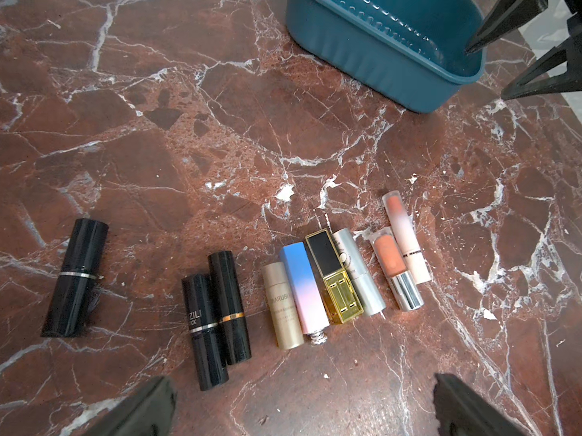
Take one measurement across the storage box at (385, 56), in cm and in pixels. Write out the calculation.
True size ≈ 20.1 cm
Edge pixels: (316, 56), (485, 56)
Apparent size = 485 − 316 = 169 px
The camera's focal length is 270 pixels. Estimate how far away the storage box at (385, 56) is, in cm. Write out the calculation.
Depth = focal length × true size / apparent size = 270 × 20.1 / 169 = 32.1 cm
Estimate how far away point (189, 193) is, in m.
0.23
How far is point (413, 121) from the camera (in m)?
0.35
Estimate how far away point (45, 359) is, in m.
0.18
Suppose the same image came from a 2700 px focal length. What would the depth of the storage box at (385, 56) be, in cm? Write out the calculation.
Depth = focal length × true size / apparent size = 2700 × 20.1 / 169 = 321.1 cm
